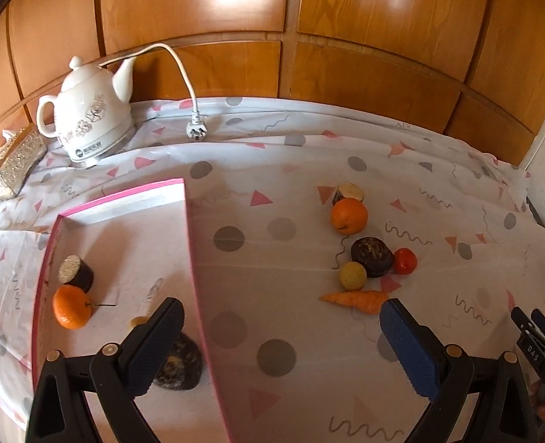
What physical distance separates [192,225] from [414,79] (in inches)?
18.63

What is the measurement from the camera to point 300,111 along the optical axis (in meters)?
0.399

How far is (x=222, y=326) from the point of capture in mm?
175

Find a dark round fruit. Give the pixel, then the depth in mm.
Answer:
(371, 256), 207 mm

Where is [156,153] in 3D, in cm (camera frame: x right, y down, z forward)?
(-16.3, -9.7, 29.2)

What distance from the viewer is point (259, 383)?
0.148 m

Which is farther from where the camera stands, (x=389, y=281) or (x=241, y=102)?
(x=241, y=102)

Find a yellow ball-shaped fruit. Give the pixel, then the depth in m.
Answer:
(353, 276), 0.195 m

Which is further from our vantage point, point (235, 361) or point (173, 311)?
point (235, 361)

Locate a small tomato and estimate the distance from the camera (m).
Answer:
(405, 261), 0.208 m

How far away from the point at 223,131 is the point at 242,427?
0.394m

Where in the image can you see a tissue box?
(12,161)

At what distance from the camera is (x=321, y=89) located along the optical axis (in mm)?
390

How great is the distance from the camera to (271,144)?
0.317 m

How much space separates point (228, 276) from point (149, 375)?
141 millimetres

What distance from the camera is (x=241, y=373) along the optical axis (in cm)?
15.2

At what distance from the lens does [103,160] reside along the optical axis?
309 millimetres

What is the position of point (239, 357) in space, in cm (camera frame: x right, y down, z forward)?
(-2.6, 10.5, 16.0)

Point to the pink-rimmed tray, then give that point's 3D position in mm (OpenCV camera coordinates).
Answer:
(190, 232), at (-76, 9, 207)

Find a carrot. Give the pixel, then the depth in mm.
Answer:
[354, 300], 187 mm

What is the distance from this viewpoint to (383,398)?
0.136 metres

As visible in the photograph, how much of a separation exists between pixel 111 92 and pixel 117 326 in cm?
35.2

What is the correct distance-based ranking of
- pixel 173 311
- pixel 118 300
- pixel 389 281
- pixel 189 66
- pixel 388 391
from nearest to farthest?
pixel 173 311 → pixel 388 391 → pixel 118 300 → pixel 389 281 → pixel 189 66
